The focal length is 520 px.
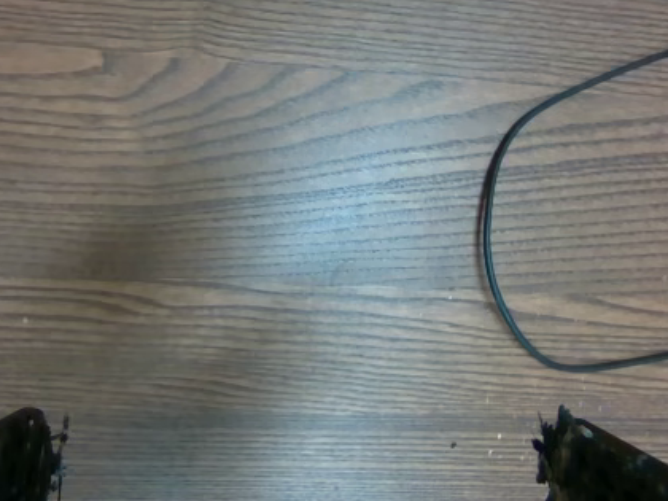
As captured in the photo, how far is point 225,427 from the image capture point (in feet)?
0.92

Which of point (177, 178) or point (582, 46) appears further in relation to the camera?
point (582, 46)

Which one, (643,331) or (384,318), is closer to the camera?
(384,318)

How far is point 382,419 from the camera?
0.969ft

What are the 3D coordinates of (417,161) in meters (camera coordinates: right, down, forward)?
(0.047, -0.050, 0.297)

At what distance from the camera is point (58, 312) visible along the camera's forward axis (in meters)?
0.27

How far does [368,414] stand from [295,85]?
18.9cm

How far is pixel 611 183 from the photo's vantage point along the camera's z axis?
1.036 feet

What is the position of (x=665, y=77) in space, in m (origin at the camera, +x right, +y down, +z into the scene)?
(0.199, -0.104, 0.321)

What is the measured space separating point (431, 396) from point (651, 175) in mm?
188

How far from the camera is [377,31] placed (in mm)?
293

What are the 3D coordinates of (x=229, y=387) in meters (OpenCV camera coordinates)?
(-0.058, 0.075, 0.282)

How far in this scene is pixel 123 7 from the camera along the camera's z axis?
0.27m

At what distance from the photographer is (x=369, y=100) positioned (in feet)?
0.96

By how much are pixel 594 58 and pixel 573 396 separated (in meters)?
0.20

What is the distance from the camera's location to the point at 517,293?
0.31 meters

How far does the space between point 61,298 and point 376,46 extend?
0.724 ft

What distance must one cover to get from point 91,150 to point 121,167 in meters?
0.02

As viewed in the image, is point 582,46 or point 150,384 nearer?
point 150,384

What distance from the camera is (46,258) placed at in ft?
0.87

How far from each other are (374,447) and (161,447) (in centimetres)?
11.9
